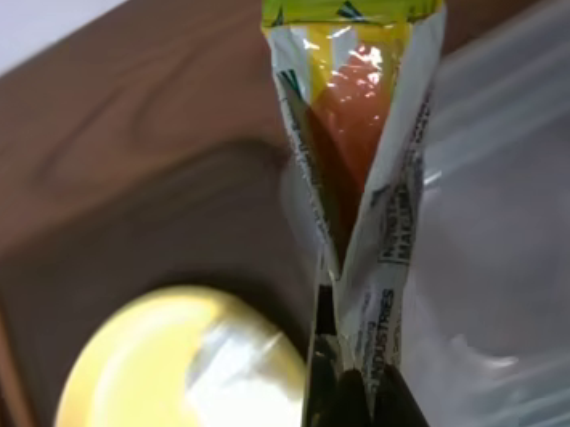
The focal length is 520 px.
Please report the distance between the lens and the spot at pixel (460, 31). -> 11.4 inches.
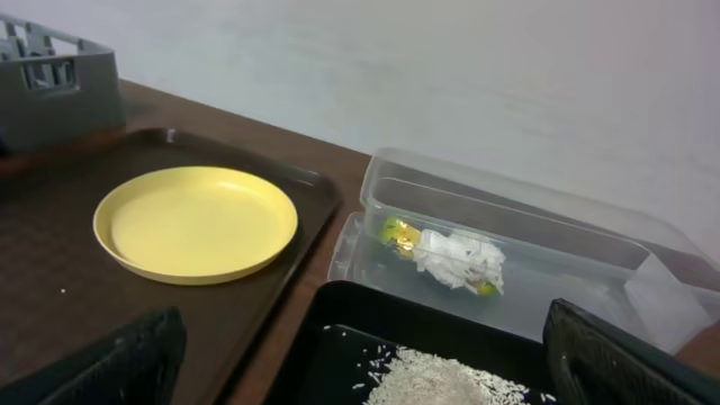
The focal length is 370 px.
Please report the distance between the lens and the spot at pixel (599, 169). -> 21.2 inches.
